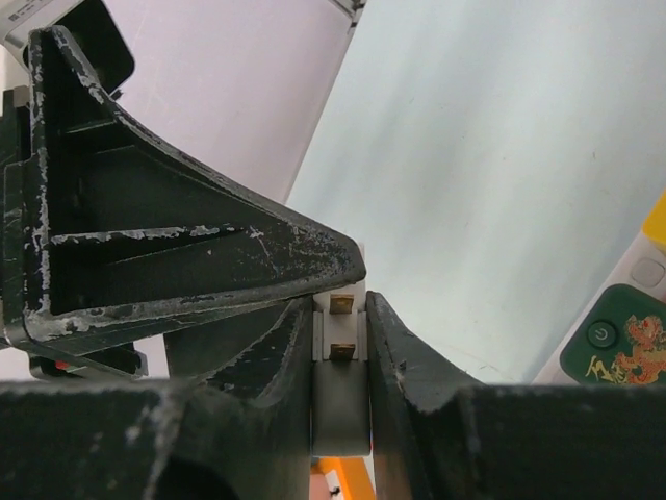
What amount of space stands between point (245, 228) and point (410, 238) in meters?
0.340

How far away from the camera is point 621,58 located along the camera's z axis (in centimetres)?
34.0

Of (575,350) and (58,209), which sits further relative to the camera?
(575,350)

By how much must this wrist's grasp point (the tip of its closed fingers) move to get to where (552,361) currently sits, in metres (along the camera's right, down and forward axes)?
(0.150, 0.060, 0.157)

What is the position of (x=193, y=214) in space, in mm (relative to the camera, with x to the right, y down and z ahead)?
(-40, -10, 130)

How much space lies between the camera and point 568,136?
357 millimetres

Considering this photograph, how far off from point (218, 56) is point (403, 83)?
256 mm

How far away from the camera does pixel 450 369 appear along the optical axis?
0.084 metres

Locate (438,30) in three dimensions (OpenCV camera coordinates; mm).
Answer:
(119, -248, 501)

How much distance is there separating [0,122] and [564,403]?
16.9cm

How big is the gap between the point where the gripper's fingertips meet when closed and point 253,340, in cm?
4.9

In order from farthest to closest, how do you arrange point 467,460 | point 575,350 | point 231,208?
point 575,350 > point 231,208 > point 467,460

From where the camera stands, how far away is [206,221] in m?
0.129

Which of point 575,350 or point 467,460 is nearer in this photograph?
point 467,460

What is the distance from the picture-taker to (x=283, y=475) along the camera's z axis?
2.43 inches

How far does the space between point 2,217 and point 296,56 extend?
0.610 metres

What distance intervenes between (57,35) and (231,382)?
12.4 cm

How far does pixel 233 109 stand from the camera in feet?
2.078

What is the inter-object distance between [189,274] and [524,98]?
37.4 cm

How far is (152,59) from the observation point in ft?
1.823

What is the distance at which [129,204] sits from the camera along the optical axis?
0.131 metres

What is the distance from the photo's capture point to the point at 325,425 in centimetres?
10.8

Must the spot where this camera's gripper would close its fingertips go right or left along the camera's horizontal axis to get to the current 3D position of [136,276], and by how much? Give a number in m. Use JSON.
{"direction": "left", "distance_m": 0.056}

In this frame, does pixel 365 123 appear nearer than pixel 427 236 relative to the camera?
No

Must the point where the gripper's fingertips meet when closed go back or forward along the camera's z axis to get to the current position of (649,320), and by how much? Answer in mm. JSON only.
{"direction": "forward", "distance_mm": 61}

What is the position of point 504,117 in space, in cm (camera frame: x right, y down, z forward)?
(15.8, -12.2, 40.7)

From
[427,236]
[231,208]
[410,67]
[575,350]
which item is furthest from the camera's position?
[410,67]
